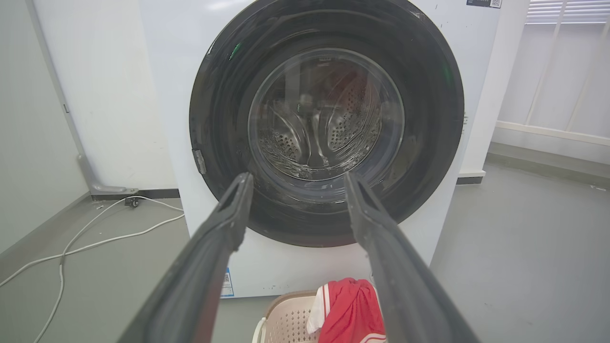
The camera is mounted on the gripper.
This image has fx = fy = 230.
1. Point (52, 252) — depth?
0.828 meters.
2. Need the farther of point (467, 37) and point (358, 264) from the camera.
Point (358, 264).
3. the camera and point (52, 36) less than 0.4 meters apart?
No.
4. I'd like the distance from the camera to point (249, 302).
0.652 meters.
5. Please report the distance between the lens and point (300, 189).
0.532 meters.
